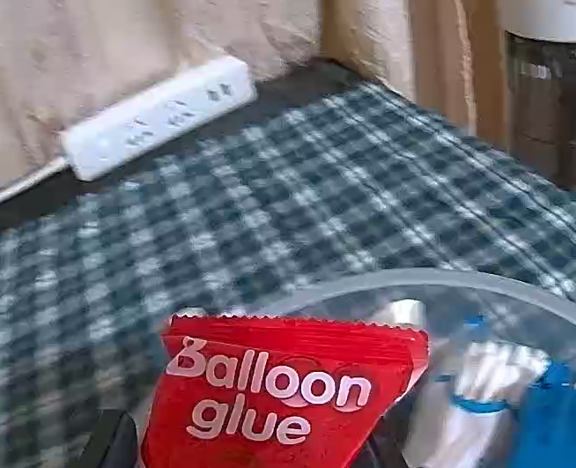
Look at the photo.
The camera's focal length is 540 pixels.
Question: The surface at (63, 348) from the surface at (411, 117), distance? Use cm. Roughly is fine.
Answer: 30

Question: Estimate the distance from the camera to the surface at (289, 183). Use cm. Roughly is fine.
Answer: 38

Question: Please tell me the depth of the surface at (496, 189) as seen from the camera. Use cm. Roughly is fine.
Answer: 32

